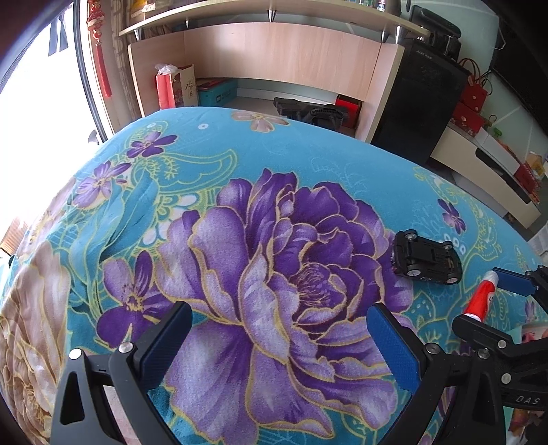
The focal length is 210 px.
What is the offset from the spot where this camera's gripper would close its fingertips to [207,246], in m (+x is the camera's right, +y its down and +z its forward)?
(-0.049, -0.031, 0.009)

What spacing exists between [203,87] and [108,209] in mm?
1254

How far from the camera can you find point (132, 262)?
120 millimetres

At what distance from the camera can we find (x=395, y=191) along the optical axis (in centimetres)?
18.8

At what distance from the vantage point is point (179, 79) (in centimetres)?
76.5

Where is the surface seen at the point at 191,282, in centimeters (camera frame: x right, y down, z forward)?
(-5.5, 2.6, 12.5)

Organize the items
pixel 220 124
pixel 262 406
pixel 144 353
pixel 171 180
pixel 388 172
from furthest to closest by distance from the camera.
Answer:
pixel 220 124, pixel 388 172, pixel 171 180, pixel 262 406, pixel 144 353

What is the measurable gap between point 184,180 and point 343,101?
3.958ft

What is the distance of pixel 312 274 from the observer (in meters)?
0.138

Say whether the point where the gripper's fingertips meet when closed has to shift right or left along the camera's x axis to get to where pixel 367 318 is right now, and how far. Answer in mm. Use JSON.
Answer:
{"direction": "right", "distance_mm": 52}

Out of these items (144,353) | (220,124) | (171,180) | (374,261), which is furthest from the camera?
(220,124)

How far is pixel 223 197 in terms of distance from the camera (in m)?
0.165

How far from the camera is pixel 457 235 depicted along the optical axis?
16.5 cm

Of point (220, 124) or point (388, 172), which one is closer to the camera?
point (388, 172)

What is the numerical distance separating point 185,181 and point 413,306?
216mm

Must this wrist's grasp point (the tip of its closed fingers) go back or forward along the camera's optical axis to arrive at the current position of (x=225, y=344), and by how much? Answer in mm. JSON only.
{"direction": "back", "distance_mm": 22}

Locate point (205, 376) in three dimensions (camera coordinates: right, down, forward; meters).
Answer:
(-0.042, 0.078, 0.097)

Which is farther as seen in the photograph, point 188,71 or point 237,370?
point 188,71

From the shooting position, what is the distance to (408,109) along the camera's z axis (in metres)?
0.737

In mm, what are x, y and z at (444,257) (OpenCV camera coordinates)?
(133, 13, 129)

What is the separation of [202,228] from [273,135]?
14.5 cm

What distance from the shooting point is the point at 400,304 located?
0.130 m

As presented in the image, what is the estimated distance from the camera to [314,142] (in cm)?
22.1

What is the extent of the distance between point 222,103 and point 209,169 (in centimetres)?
132.6

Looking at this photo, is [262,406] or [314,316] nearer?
[262,406]

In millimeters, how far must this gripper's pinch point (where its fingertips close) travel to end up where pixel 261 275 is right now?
17

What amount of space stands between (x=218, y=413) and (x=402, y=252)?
0.158m
